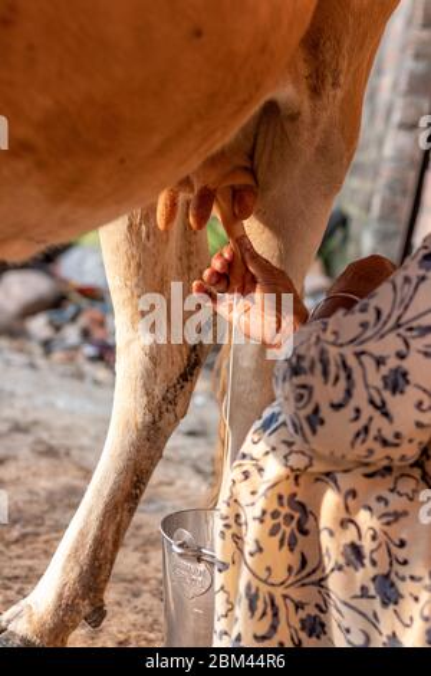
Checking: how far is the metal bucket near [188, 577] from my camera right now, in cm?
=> 253.5 cm.
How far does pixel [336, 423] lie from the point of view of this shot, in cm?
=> 194.5 cm.
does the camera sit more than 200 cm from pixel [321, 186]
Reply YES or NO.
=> YES.
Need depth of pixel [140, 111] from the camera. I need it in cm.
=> 197.7 cm.
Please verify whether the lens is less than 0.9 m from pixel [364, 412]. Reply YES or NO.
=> NO.
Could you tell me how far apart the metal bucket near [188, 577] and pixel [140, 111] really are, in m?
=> 0.826 m.
